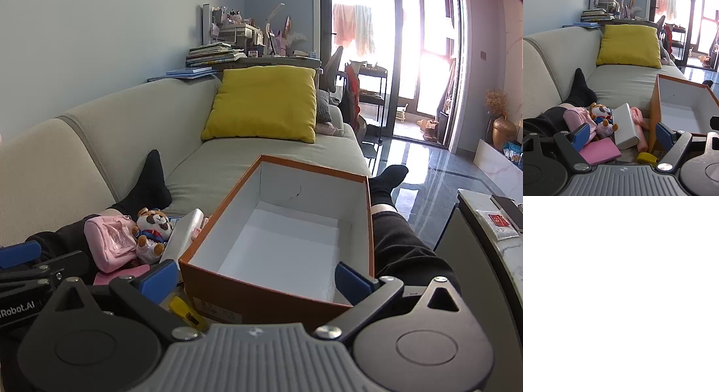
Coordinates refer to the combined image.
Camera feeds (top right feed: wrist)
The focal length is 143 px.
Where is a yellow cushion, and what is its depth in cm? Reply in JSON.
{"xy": [629, 45], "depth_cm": 96.9}
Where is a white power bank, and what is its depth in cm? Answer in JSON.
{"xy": [625, 126], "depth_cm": 36.9}
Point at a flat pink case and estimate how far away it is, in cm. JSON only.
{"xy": [600, 152], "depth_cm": 30.6}
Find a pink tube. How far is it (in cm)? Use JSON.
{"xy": [639, 128], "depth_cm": 38.7}
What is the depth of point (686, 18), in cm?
241.3
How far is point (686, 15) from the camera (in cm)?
258.0
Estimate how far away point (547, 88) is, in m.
0.424
